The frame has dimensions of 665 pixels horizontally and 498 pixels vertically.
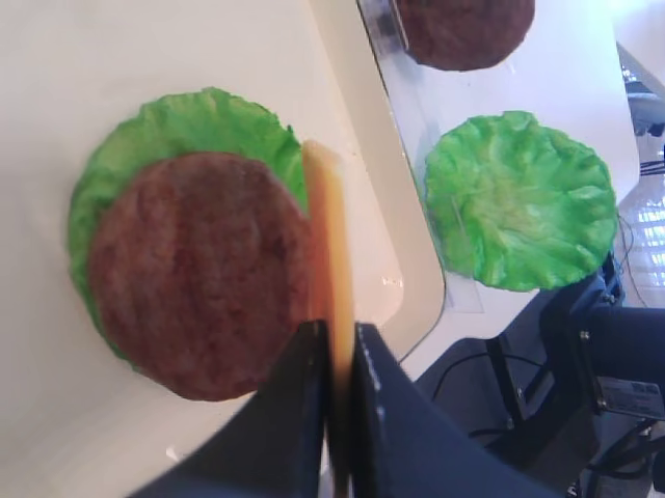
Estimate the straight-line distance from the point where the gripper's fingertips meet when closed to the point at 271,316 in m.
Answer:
0.076

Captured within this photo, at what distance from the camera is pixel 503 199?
319mm

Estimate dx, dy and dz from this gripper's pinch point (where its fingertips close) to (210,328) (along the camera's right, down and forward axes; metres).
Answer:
(-0.044, 0.008, 0.057)

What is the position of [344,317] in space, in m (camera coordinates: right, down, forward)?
(0.002, 0.017, 0.093)

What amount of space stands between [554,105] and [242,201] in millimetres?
394

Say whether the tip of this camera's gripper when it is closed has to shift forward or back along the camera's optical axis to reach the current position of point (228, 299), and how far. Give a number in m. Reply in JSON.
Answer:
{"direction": "forward", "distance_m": 0.062}

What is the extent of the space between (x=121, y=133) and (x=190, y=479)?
151mm

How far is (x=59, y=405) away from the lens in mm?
186

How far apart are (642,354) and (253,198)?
1.284ft

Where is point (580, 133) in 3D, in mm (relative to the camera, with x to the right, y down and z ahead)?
(249, -94, 518)

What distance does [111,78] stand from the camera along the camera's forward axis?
0.205 metres

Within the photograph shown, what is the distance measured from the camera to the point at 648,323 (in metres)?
0.436

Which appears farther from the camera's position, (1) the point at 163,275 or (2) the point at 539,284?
(2) the point at 539,284

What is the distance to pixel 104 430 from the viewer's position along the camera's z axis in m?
0.196

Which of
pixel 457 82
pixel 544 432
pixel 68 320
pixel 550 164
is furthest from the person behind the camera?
pixel 544 432

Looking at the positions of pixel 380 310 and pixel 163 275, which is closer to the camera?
pixel 163 275

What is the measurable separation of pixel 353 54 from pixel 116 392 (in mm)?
203

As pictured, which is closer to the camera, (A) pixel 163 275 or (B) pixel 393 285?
(A) pixel 163 275

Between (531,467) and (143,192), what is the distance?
39.0cm

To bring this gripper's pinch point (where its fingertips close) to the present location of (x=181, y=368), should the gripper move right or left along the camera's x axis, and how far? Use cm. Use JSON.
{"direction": "left", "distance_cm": 5.2}

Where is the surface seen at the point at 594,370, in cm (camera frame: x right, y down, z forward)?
(23.2, 12.9, 45.6)

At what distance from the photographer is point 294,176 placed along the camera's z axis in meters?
0.235

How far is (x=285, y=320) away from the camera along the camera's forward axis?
0.644 feet

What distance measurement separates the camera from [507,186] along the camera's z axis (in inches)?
12.38

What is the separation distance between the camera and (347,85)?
0.287 m

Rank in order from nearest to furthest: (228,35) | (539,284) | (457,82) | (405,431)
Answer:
(405,431)
(228,35)
(539,284)
(457,82)
